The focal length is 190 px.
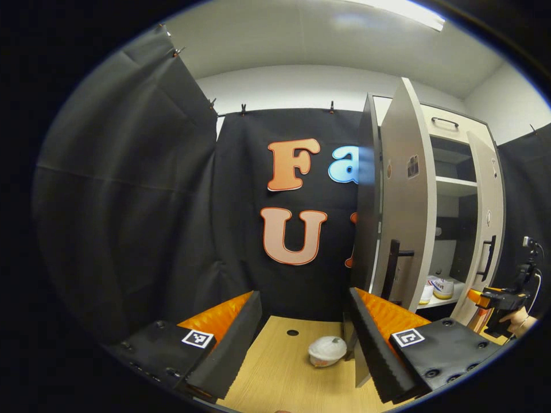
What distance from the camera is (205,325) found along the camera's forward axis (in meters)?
0.09

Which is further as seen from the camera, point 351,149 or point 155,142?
point 351,149

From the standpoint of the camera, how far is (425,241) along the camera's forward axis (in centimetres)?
17.9

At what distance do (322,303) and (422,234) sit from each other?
78.4cm

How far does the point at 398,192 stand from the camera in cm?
30.8

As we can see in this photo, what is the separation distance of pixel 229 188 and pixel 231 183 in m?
0.03

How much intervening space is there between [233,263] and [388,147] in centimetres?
85.0

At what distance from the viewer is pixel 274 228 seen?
0.84 meters

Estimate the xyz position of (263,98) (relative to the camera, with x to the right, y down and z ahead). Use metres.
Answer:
(-0.122, -0.910, 1.157)

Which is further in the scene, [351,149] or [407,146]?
[351,149]

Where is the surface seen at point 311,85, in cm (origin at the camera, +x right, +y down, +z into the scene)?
(23.2, -104.9, 109.4)

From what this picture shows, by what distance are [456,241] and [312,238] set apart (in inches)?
30.04

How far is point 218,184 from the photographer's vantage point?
905mm

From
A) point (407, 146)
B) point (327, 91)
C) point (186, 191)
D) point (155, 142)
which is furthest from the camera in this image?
point (327, 91)

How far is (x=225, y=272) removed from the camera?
0.85m

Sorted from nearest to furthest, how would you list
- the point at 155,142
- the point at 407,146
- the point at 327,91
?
the point at 407,146, the point at 155,142, the point at 327,91

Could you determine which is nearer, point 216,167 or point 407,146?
point 407,146

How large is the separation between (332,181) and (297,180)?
16.5 cm

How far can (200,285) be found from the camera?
73.7cm

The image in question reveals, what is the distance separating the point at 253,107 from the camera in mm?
1164

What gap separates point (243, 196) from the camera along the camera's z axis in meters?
0.90

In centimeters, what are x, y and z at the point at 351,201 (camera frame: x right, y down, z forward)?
(34.9, -2.6, 79.2)

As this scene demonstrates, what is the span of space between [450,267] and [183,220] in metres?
1.31
